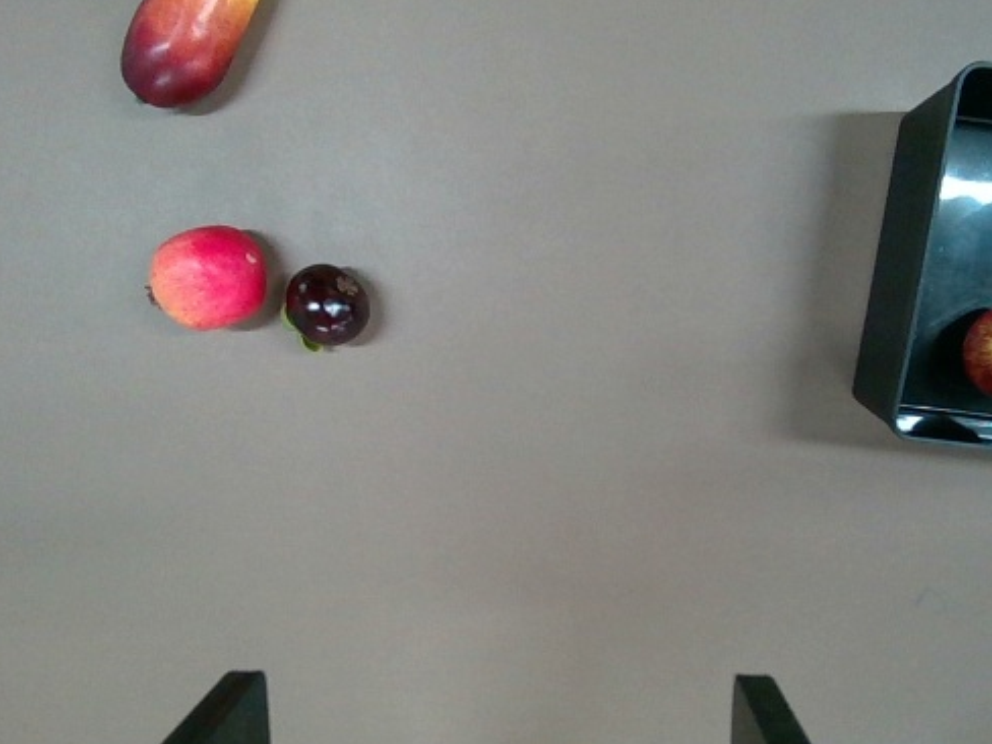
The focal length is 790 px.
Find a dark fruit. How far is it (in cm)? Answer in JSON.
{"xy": [326, 303], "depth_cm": 56.5}
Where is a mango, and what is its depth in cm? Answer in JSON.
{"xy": [192, 27], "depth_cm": 53.0}
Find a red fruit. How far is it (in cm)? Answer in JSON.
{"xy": [208, 277], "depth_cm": 55.2}
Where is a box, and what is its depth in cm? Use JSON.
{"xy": [889, 265], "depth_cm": 57.6}
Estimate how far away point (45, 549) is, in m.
0.658
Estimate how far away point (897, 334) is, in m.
0.544
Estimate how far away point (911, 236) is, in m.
0.535
